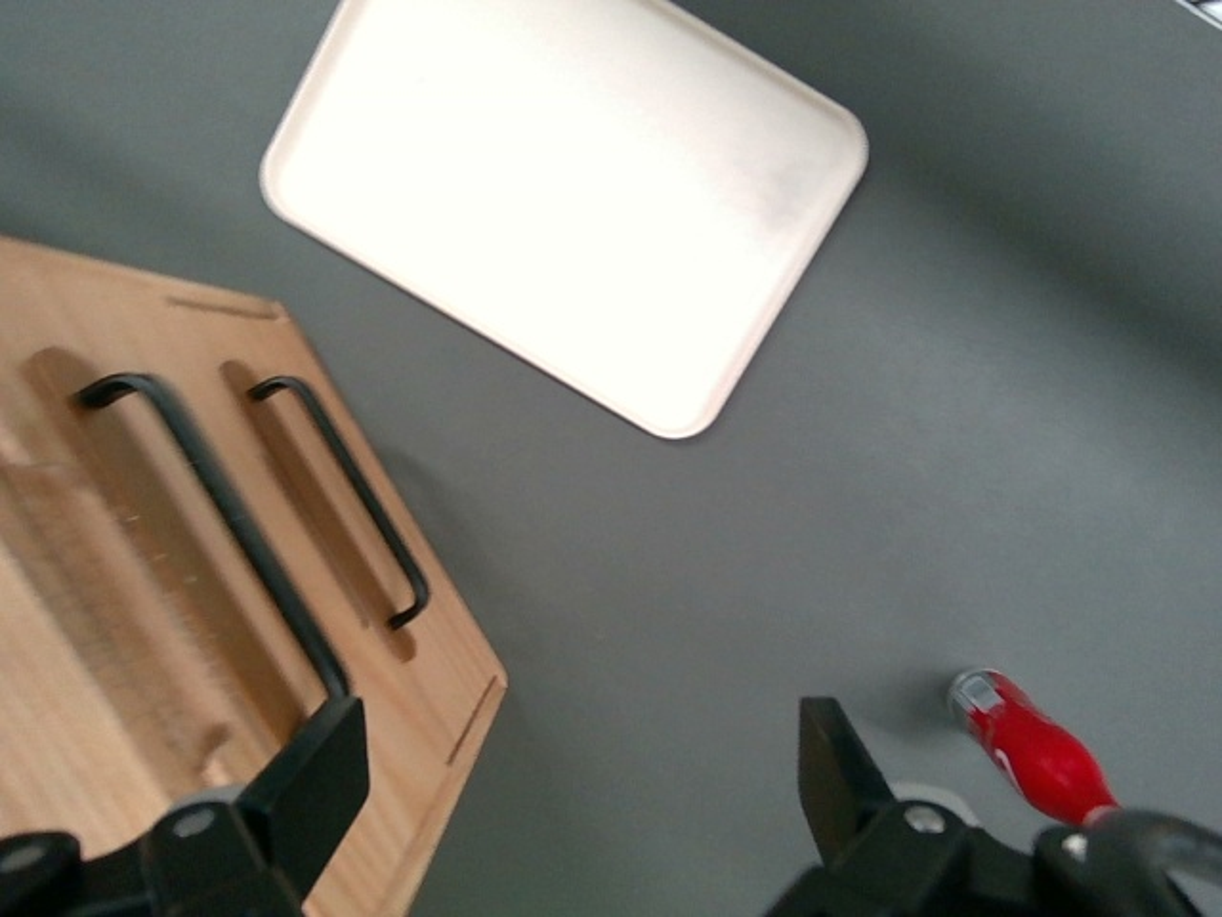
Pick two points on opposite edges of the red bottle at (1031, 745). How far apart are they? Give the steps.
Actual size ≈ 4.9 cm
Endpoints: (1005, 772), (1055, 722)
Size in pixels = √((1055 - 1005)² + (772 - 722)²) = 71 px
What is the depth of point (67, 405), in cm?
28.0
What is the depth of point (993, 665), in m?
0.57
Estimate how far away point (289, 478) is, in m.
0.43
